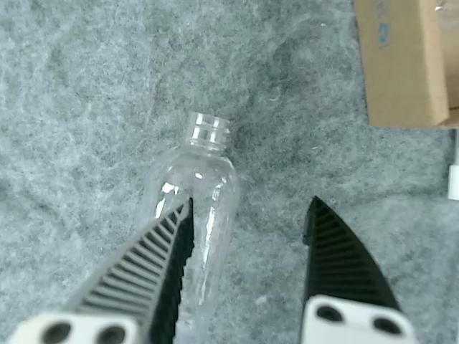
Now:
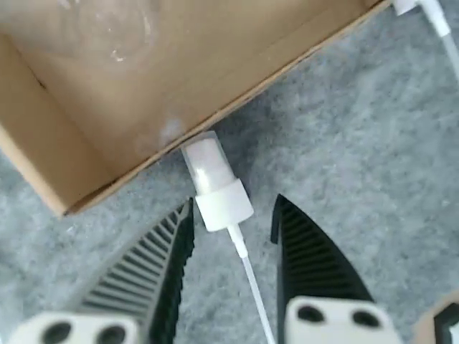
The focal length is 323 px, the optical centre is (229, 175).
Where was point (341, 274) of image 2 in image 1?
on the gripper
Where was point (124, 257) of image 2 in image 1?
on the gripper
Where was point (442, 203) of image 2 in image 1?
out of view
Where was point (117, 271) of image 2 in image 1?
on the gripper
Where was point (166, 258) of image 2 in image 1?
on the gripper
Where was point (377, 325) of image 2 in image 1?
on the gripper
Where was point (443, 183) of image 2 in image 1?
out of view
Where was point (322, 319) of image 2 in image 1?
on the gripper
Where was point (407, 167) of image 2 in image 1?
out of view
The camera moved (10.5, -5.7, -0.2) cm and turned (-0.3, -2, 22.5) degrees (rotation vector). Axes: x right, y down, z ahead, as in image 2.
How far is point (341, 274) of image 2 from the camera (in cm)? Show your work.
Same point in image 1: it moves with the camera, so can't triangulate
Depth ≈ 8.9 cm
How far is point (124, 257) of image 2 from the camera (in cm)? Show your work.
Same point in image 1: it moves with the camera, so can't triangulate
Depth ≈ 9.6 cm
